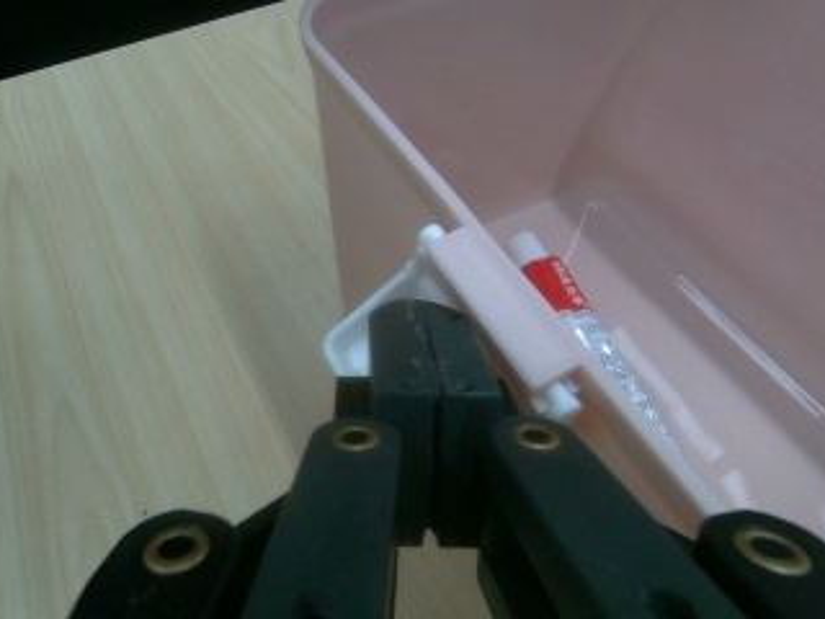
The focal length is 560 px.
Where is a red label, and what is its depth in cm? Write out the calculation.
Location: (547, 274)
Edge pixels: (538, 261), (576, 307)
Span in the image = √((576 - 538)² + (307 - 261)²) = 60 px
Physical span ≈ 2.4 cm
Distance = focal length · physical span / span in the image = 560 · 2.4 / 60 = 22.4 cm
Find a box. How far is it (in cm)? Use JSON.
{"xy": [676, 135], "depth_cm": 23.1}
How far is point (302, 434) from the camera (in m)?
0.21
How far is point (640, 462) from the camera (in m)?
0.07
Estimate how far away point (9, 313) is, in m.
0.25
